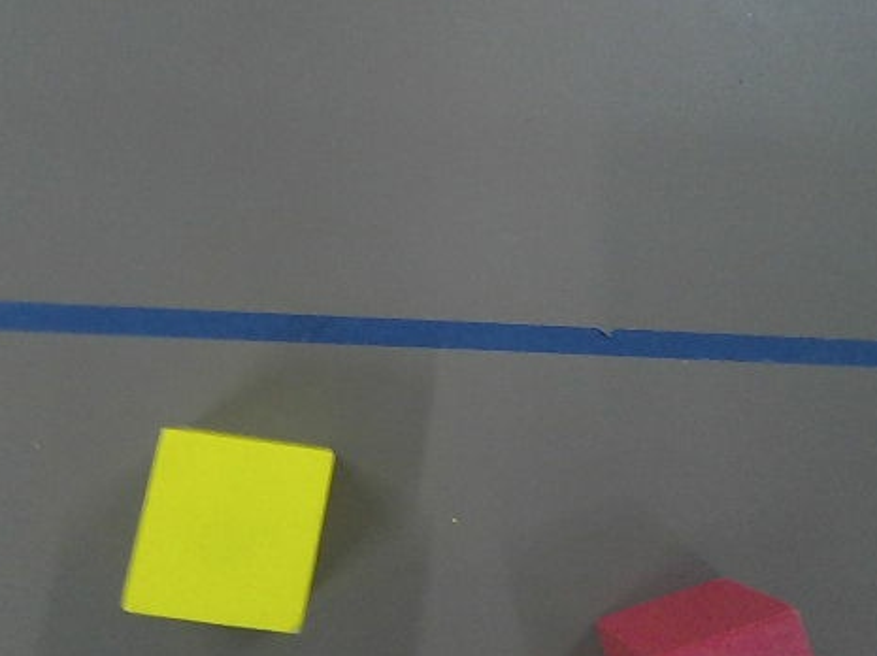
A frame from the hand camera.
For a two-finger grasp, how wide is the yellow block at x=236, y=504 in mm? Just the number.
49
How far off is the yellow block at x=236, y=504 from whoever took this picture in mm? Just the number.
241
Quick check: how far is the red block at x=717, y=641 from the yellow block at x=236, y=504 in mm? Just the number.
149
